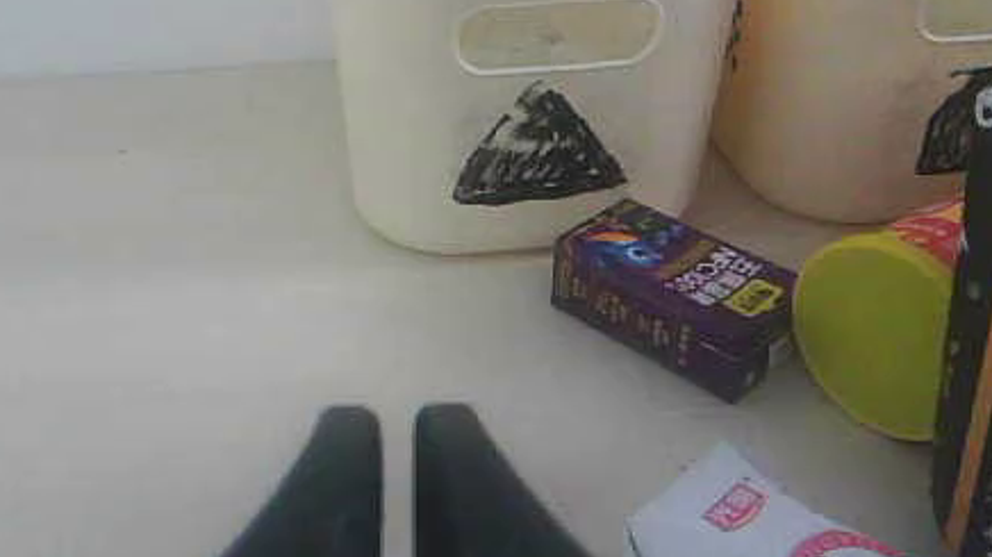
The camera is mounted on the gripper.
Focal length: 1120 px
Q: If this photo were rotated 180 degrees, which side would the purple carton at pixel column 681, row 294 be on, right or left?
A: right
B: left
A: B: left
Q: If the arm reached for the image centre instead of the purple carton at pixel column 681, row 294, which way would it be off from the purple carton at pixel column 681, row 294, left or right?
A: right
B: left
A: B: left
